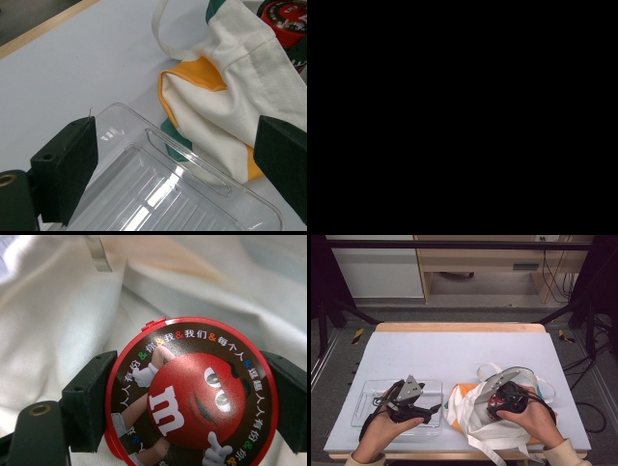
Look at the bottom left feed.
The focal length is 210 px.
Depth reading at the round tub at pixel (191,394)? Answer in a sentence.
=> It's roughly 6.9 centimeters from the lens.
The round tub at pixel (191,394) from point (185,415), distance? Tell me briefly.
=> About 0.7 centimeters, straight-line.
Can you tell how far point (50,287) is from the camera? Tell me briefly.
=> Maybe 13.6 centimeters.
I need the actual distance from point (63,308) to point (13,370), not the on-screen one. Tell me briefly.
=> Approximately 5.0 centimeters.
